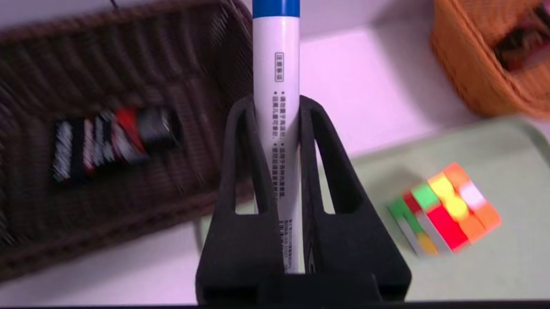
Suppose the image were accidentally flipped left-to-right. On which side of centre would the black squeeze tube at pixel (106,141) then be, right or left?
=> right
If you spun the picture half a turn, which of the puzzle cube at pixel (444,215) or the black squeeze tube would sit higher in the frame?
=> the puzzle cube
Filling the blank in 'the puzzle cube at pixel (444,215) is to the ___ of the black squeeze tube', which word makes it true, left or right?
=> right
